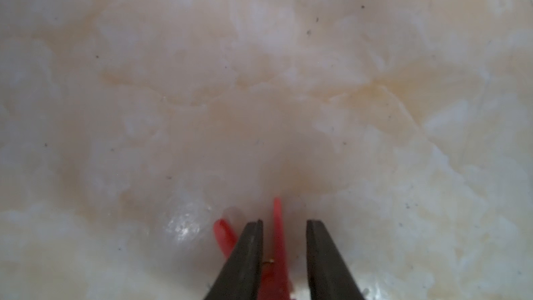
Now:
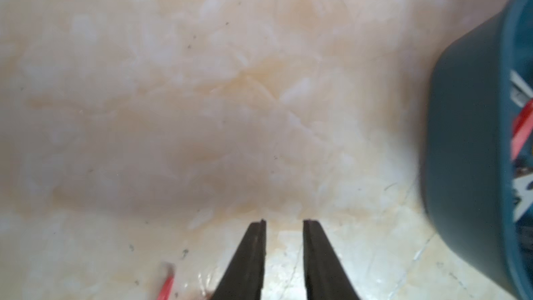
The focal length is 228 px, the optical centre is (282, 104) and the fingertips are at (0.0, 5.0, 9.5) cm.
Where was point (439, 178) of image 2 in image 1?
out of view
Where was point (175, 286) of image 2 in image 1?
out of view
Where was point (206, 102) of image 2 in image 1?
[323, 113]
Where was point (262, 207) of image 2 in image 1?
[381, 269]
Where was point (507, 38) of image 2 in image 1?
out of view
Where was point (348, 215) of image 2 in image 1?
out of view
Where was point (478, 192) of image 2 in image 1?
out of view
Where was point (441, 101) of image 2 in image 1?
out of view
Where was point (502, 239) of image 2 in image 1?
out of view
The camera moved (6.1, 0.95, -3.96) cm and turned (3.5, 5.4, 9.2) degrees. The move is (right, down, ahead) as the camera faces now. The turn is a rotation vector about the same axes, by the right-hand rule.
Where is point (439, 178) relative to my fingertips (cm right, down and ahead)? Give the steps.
In image 1: out of view, so can't triangulate
Depth ≈ 14.0 cm
Right of the camera ≈ 9.6 cm
Down from the camera ≈ 4.3 cm
From the fingertips = (right, down, depth) - fingertips = (9.6, 4.3, 14.0) - (0.0, 5.0, 9.5) = (9.6, -0.7, 4.5) cm
Between the fingers? no
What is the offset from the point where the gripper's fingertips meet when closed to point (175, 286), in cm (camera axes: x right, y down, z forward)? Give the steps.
In image 1: out of view, so can't triangulate
Depth ≈ 13.6 cm
Right of the camera ≈ -6.5 cm
Down from the camera ≈ 10.2 cm
From the fingertips = (right, down, depth) - fingertips = (-6.5, 10.2, 13.6) - (0.0, 5.0, 9.5) = (-6.5, 5.2, 4.1) cm
Between the fingers? no
